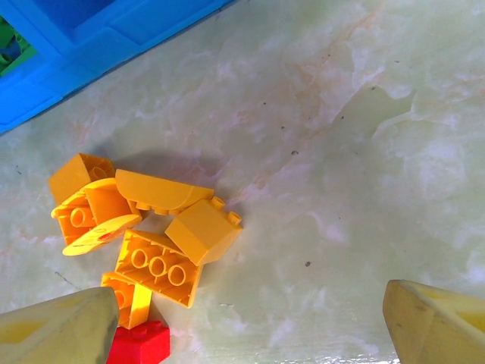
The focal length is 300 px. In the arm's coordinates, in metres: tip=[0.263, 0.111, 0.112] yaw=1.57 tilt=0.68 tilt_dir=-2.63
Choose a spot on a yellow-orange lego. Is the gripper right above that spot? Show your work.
Yellow-orange lego: at (202, 230)
Going straight down, the gripper lands at: (308, 260)
Gap right in the image ≈ -0.059 m
Gap up in the image ≈ 0.020 m
Image right, in the arm's axes = (cos(yaw), sin(yaw)) = (cos(1.57), sin(1.57)) = (0.001, 1.000)
Image up, in the arm's axes = (-sin(yaw), cos(yaw)) = (-1.000, 0.001)
Move = gap right · image right + gap up · image up = -0.059 · (0.001, 1.000) + 0.020 · (-1.000, 0.001) = (-0.020, -0.059) m
Target = tip + move = (0.263, 0.111) + (-0.020, -0.059) = (0.243, 0.052) m
Distance to move = √((-0.020)² + (-0.059)²) = 0.062 m
Lined up (within 0.02 m)? 0.062 ≥ 0.02, so no
